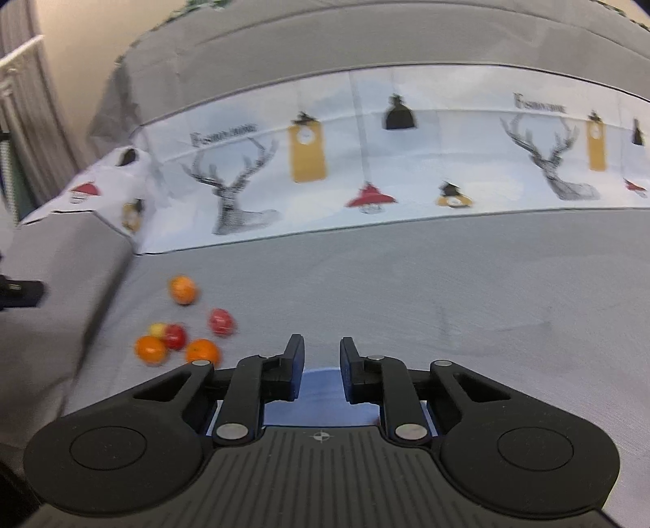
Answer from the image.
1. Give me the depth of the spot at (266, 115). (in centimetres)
Its depth is about 49.7 centimetres.
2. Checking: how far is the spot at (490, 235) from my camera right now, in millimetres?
370 millimetres from the camera.
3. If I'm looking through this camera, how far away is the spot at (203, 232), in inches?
Its depth is about 20.5 inches.
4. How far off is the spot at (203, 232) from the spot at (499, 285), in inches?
Just about 18.6 inches.
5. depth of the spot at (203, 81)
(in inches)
About 18.2 inches from the camera.
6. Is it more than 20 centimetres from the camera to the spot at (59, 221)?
yep
